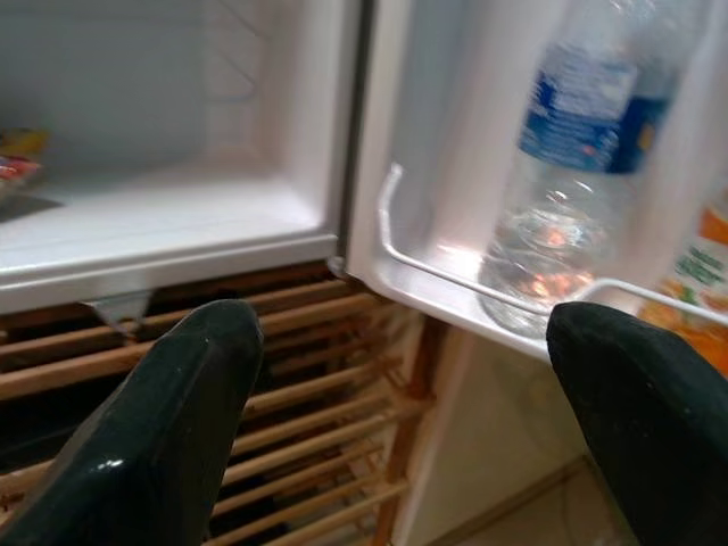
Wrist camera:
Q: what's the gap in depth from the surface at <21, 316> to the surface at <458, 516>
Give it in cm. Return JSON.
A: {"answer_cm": 48}
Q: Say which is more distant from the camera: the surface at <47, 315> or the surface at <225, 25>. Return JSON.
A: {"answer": "surface at <225, 25>"}
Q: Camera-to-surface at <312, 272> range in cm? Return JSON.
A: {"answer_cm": 41}
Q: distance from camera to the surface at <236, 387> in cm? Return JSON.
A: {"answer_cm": 8}
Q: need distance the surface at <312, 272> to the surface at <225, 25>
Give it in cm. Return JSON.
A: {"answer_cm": 25}
